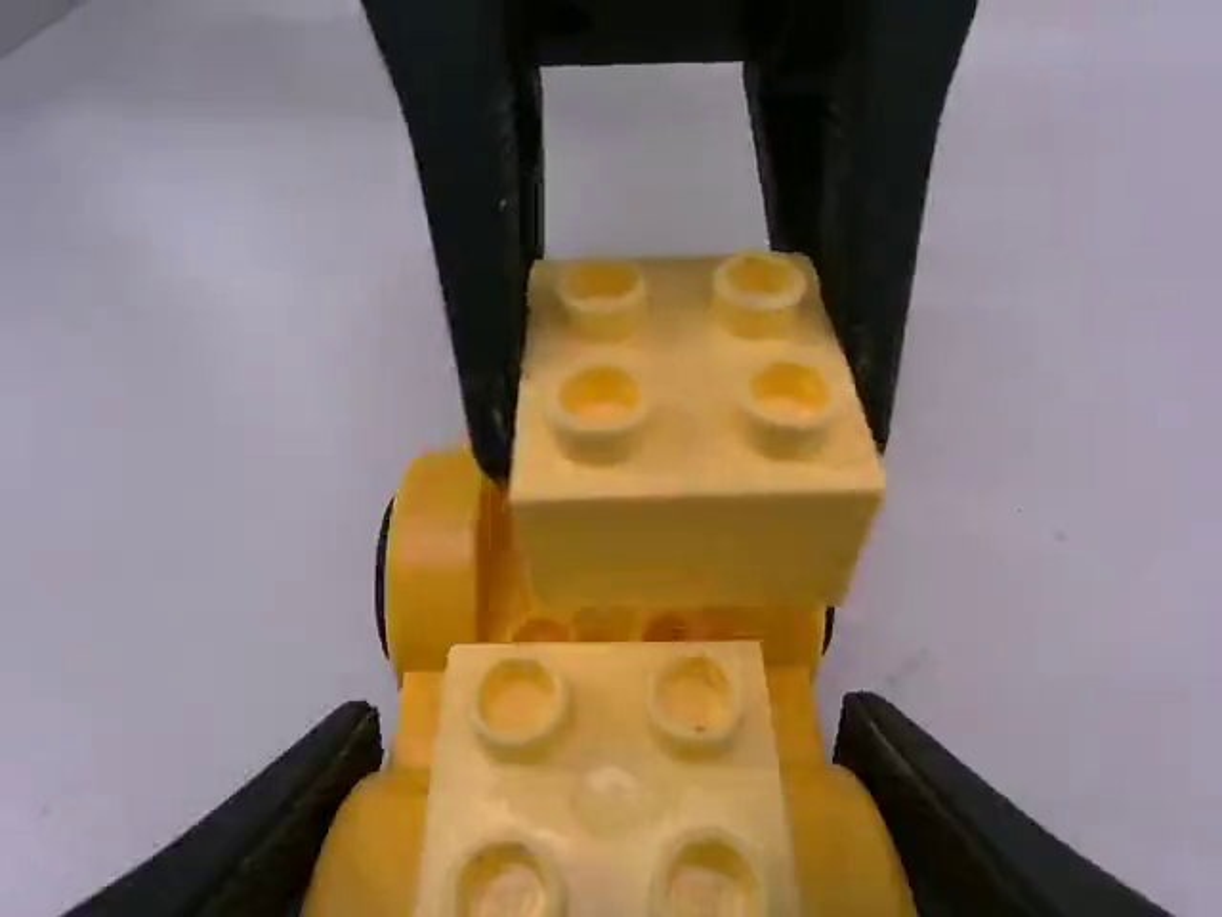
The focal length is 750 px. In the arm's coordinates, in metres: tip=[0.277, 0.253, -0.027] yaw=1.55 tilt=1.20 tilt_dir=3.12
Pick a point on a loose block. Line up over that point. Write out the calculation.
Loose block: pixel (699, 545)
Going straight down, the gripper lands at: (618, 741)
Error right in the image: about 0.007 m
Error up in the image: about 0.003 m
Image right, in the arm's axes = (cos(yaw), sin(yaw)) = (cos(1.55), sin(1.55)) = (0.021, 1.000)
Image up, in the arm's axes = (-sin(yaw), cos(yaw)) = (-1.000, 0.021)
Move = error right * image right + error up * image up = 0.007 * (0.021, 1.000) + 0.003 * (-1.000, 0.021) = (-0.003, 0.007) m
Target = tip + move = (0.277, 0.253) + (-0.003, 0.007) = (0.274, 0.260) m
Distance to move = sqrt((-0.003)^2 + 0.007^2) = 0.008 m
Lined up to begin with (within 0.02 m)? 0.008 < 0.02, so yes
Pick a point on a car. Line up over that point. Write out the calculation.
Car: pixel (438, 564)
Going straight down, the gripper lands at: (618, 741)
Error right in the image: about -0.022 m
Error up in the image: about 0.015 m
Image right, in the arm's axes = (cos(yaw), sin(yaw)) = (cos(1.55), sin(1.55)) = (0.021, 1.000)
Image up, in the arm's axes = (-sin(yaw), cos(yaw)) = (-1.000, 0.021)
Move = error right * image right + error up * image up = -0.022 * (0.021, 1.000) + 0.015 * (-1.000, 0.021) = (-0.015, -0.022) m
Target = tip + move = (0.277, 0.253) + (-0.015, -0.022) = (0.262, 0.231) m
Distance to move = sqrt((-0.015)^2 + (-0.022)^2) = 0.027 m
Lined up to begin with (within 0.02 m)? 0.027 >= 0.02, so no
